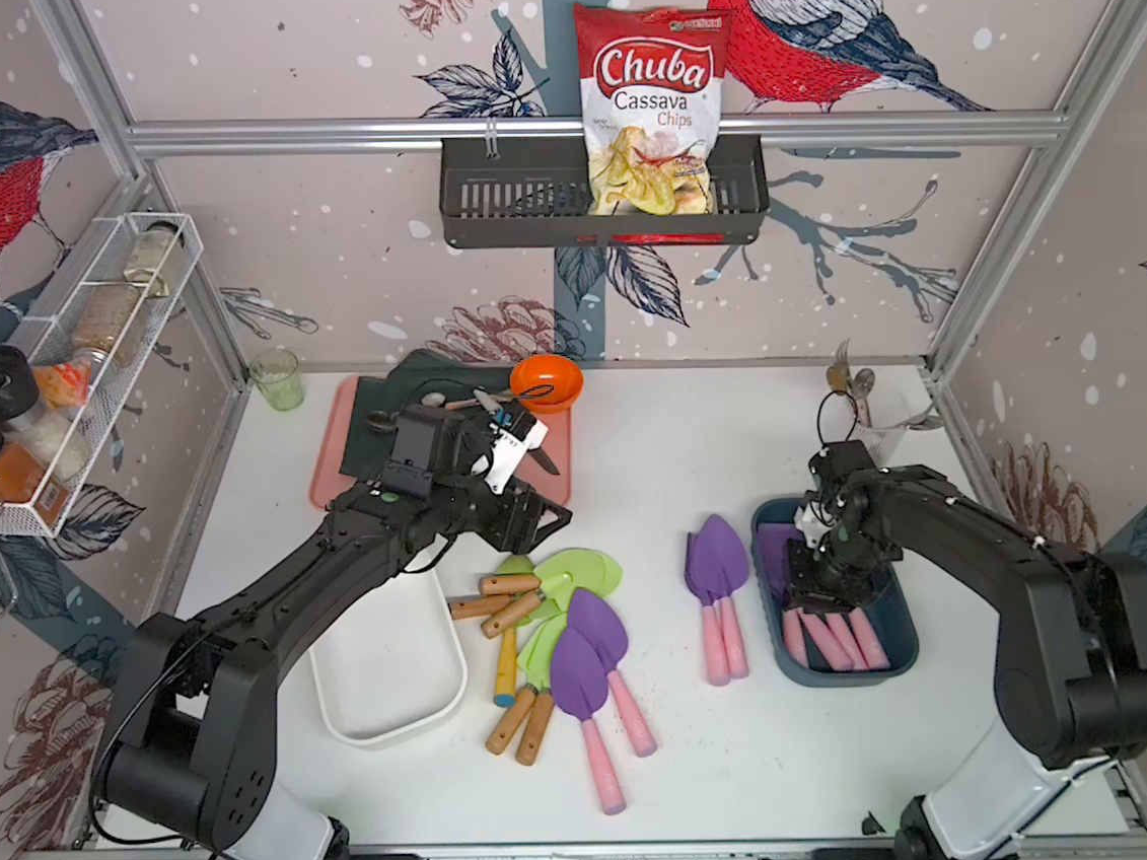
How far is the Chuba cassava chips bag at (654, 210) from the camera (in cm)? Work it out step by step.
Actual span ≈ 14.2 cm
Opposite edges: (595, 209), (713, 210)
Span in the image = sqrt((713 - 595)^2 + (210 - 209)^2) = 118 px
Focal length ≈ 740 px
Depth = focal length * actual span / span in the image = 740 * 14.2 / 118 = 89.1 cm
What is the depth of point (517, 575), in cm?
96.3
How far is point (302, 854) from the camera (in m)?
0.620
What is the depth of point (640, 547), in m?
1.001
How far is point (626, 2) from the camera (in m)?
0.866
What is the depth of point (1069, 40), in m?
0.887
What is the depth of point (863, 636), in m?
0.903
